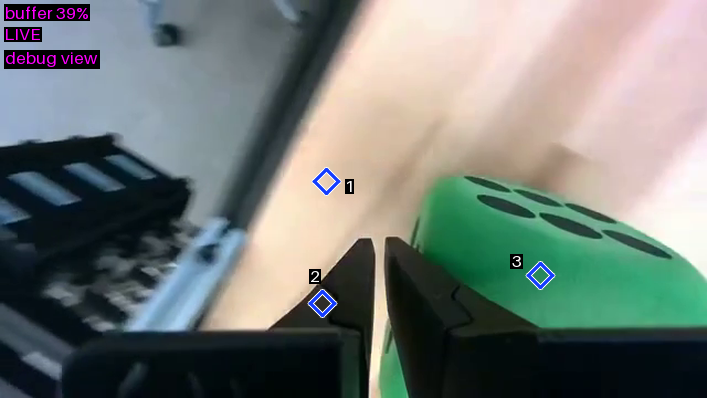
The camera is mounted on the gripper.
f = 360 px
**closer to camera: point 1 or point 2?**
point 2

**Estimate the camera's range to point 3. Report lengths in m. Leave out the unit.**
0.079

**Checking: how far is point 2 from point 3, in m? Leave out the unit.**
0.049

